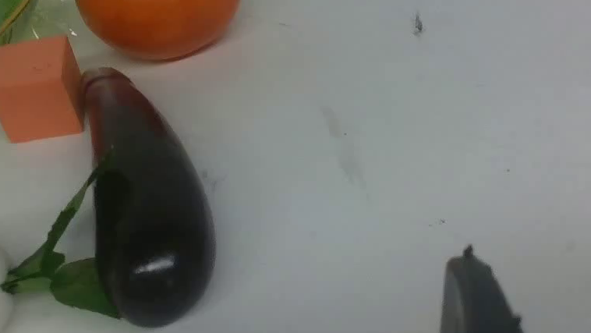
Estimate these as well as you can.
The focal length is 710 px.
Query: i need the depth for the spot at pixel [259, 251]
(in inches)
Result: 11.1 in
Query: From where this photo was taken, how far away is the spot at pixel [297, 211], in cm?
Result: 29.6 cm
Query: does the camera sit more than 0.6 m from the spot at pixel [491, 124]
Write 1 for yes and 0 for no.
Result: 0
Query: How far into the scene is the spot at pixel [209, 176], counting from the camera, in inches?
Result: 12.4 in
